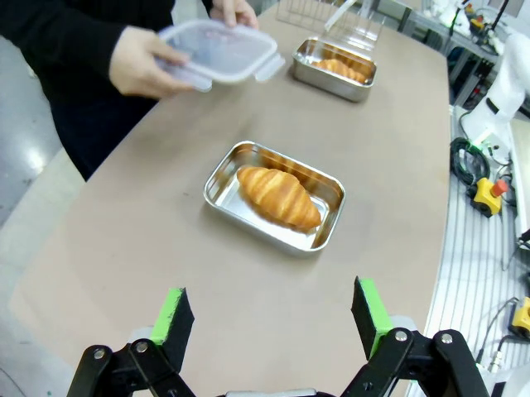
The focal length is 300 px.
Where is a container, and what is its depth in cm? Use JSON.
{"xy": [325, 189], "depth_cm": 47.1}
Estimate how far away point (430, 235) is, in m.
0.490
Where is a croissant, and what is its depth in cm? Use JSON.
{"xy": [275, 190], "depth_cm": 43.6}
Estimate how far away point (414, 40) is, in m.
0.879
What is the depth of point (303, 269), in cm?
43.2
